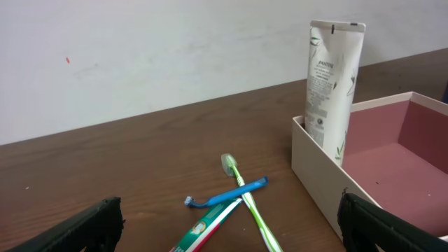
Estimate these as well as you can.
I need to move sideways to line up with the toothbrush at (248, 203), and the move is 0.030 meters right.
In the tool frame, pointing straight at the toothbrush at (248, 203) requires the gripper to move down.
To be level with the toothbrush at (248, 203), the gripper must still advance 0.155 meters.
